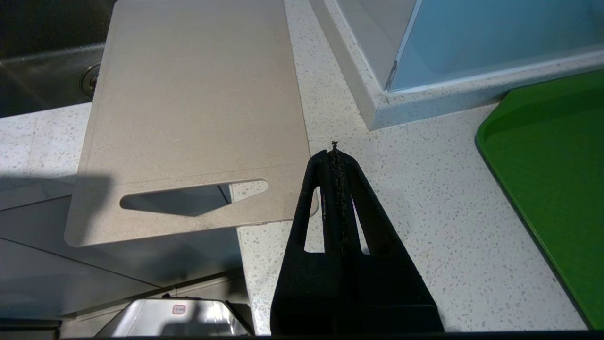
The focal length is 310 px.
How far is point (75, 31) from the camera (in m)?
0.670
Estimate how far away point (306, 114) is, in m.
0.367
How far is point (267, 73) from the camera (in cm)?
39.1
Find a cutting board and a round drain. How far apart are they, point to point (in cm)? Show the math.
Cutting board: pixel (196, 124), depth ≈ 35.3 cm
Round drain: pixel (85, 83), depth ≈ 66.5 cm
Gap across the image ≈ 38.5 cm
Depth gap = 66.5 - 35.3 = 31.2 cm
Total distance = sqrt(gap across the image^2 + depth gap^2) = sqrt(38.5^2 + 31.2^2) = 49.6 cm
